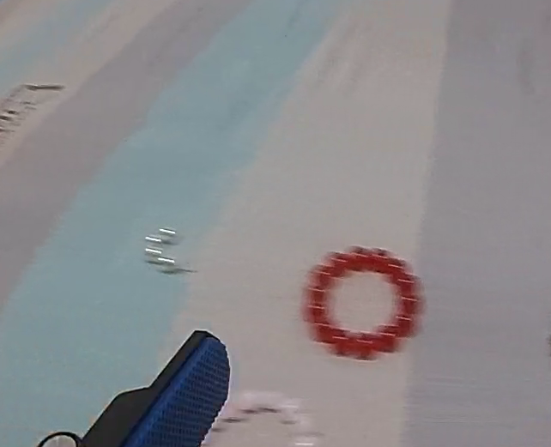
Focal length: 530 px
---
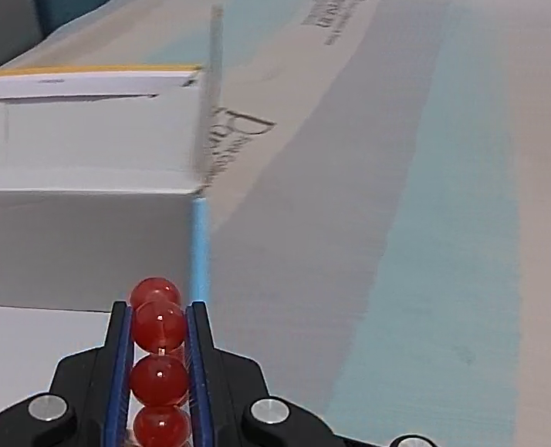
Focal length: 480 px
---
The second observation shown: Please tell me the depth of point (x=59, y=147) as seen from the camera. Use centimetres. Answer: 47.5 cm
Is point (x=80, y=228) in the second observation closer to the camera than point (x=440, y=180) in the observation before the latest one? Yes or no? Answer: yes
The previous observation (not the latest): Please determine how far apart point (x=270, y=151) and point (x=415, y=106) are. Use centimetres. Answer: 14.0 cm
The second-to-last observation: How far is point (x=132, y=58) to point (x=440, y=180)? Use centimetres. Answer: 45.2 cm
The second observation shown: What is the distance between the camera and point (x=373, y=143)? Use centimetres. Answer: 58.1 cm
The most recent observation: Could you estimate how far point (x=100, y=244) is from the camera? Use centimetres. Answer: 30.2 cm
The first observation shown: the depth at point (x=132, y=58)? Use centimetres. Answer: 65.0 cm
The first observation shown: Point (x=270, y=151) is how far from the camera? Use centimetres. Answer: 44.3 cm
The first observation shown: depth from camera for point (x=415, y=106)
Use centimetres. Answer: 46.1 cm
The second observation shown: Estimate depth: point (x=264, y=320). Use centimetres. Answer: 36.3 cm
